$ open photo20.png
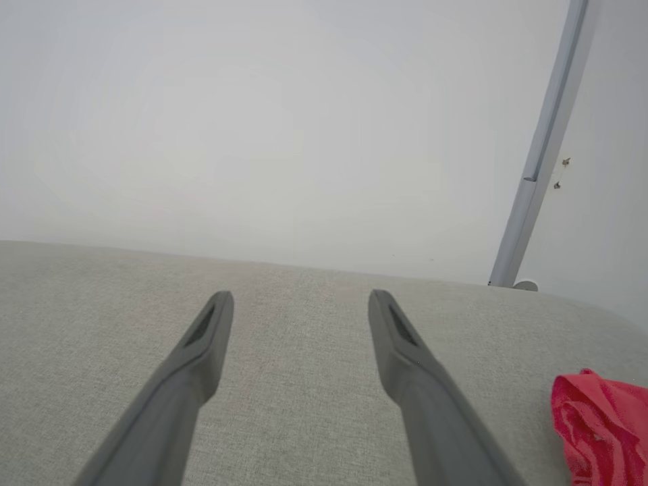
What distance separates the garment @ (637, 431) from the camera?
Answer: 7.7 inches
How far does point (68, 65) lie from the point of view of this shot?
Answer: 19.6 inches
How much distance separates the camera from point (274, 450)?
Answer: 8.6 inches
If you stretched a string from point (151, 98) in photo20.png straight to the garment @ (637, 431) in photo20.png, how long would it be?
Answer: 26.1 inches
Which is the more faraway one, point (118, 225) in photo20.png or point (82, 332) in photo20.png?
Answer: point (118, 225) in photo20.png
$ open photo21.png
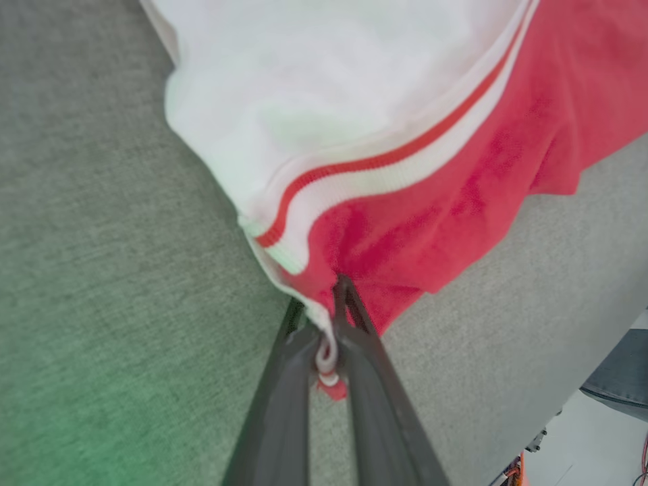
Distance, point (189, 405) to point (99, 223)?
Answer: 2.3 inches
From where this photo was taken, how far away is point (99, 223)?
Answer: 3.4 inches
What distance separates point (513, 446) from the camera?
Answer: 7.2 inches
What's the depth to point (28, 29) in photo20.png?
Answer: 18.5 inches
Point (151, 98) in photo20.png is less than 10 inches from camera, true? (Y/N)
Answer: N
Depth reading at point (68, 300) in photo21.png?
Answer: 3.4 inches
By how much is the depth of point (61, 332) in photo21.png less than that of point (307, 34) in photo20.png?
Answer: 15.2 inches
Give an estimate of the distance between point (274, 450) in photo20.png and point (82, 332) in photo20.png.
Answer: 8.8 inches
